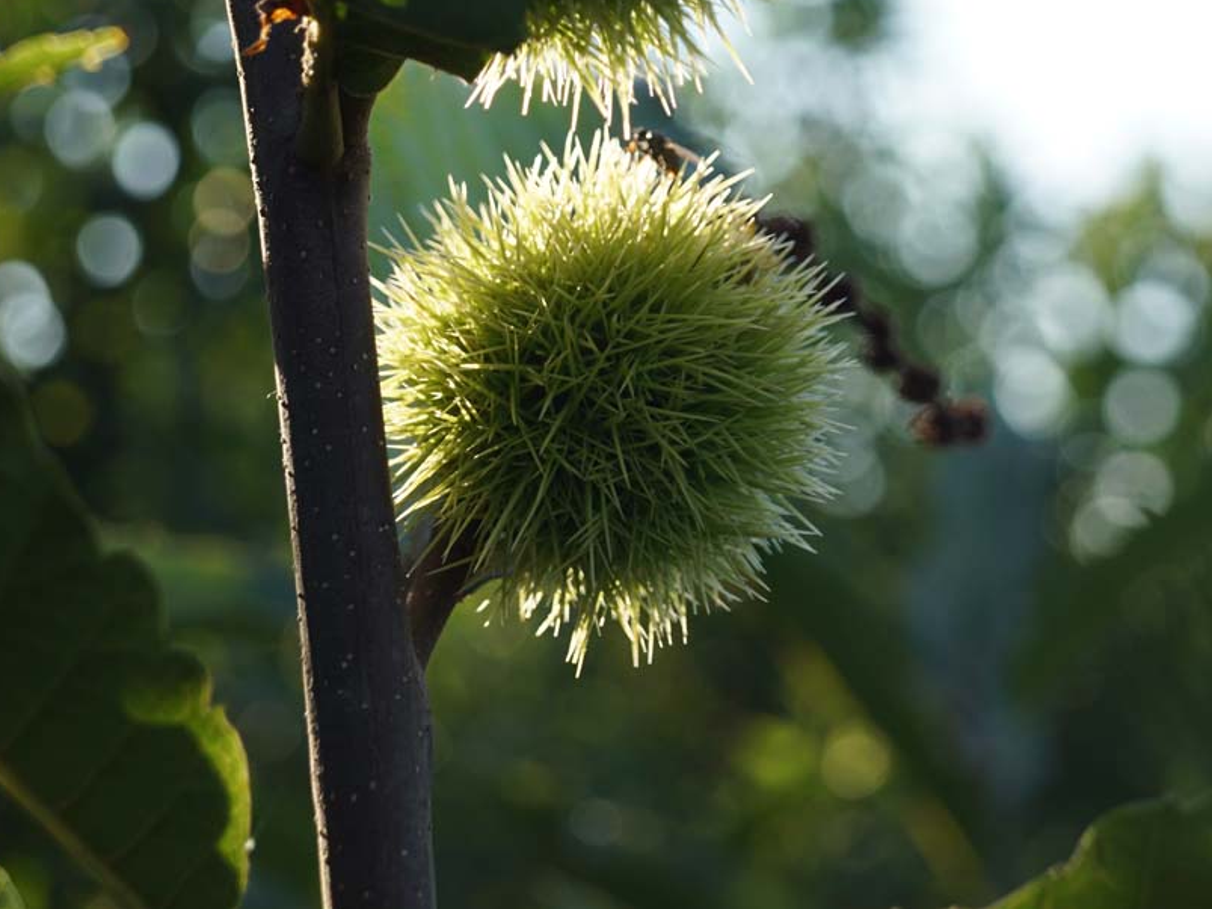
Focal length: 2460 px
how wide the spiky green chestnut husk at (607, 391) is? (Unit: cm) Probably around 6.2 cm.
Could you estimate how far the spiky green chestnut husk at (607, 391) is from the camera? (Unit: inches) The camera is 11.9 in from the spiky green chestnut husk at (607, 391).
